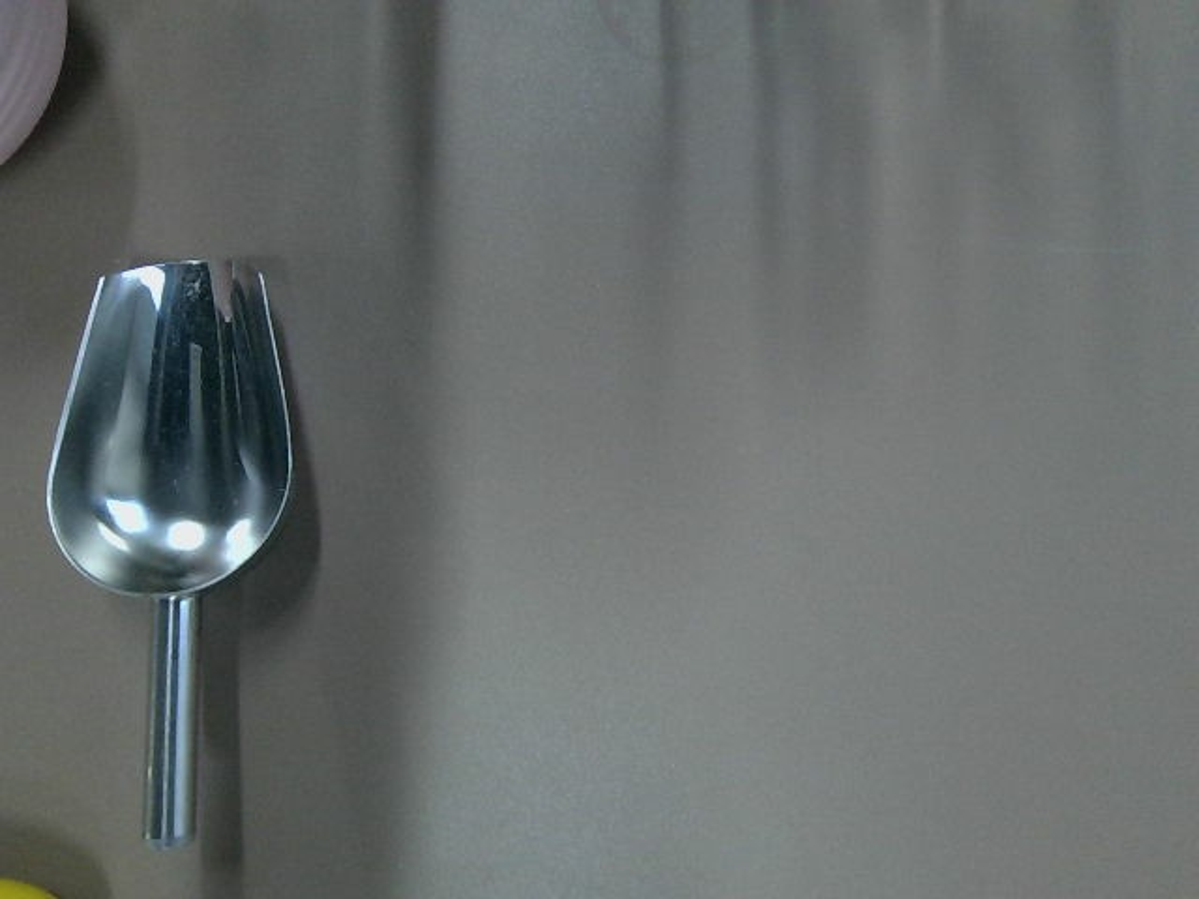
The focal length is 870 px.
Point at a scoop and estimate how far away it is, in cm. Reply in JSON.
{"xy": [173, 448], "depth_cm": 35.9}
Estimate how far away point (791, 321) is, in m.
0.393
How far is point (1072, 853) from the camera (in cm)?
39.2
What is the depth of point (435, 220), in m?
0.391
